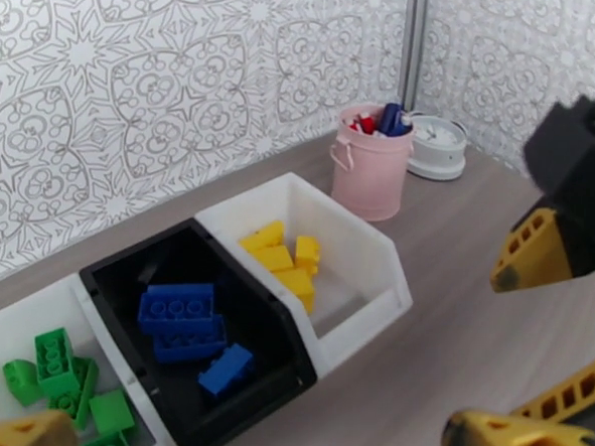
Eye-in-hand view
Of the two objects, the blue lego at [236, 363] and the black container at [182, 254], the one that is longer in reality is the black container.
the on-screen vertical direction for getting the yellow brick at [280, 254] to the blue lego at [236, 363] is down
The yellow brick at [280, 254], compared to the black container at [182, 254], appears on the right side in the image.
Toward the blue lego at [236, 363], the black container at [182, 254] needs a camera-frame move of 2.1 inches right, 3.3 inches down and 2.7 inches back.
